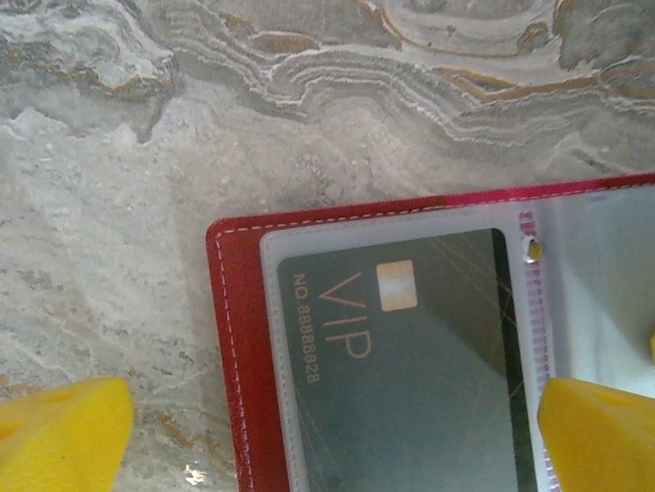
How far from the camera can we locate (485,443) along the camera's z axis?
9.8 centimetres

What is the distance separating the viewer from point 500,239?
0.10m

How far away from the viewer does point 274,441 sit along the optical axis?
0.10 m

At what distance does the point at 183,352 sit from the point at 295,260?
3.9 centimetres

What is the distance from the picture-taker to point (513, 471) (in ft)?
0.32

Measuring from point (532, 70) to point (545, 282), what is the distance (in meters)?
0.06

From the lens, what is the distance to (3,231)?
100 mm

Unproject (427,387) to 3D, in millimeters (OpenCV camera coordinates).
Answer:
(23, 33, 96)

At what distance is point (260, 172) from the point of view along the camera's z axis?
0.340ft

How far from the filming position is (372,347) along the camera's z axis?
0.10 metres

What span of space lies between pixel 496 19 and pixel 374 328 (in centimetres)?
8.6

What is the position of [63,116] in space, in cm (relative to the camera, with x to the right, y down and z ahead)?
(-6.5, -3.2, 10.0)

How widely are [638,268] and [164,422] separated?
129mm

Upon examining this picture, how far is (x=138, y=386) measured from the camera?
0.10m

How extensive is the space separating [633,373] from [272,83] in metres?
0.12

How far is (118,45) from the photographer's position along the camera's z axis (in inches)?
3.98

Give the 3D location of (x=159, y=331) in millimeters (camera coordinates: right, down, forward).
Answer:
(-42, 21, 103)

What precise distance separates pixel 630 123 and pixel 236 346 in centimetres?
11.8
